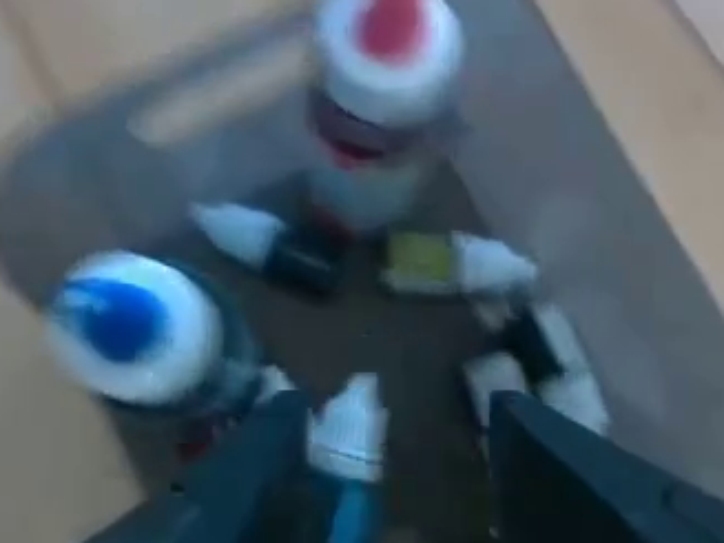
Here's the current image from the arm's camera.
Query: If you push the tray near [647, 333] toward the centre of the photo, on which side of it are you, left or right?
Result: right
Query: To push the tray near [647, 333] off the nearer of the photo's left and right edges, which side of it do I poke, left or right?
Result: left
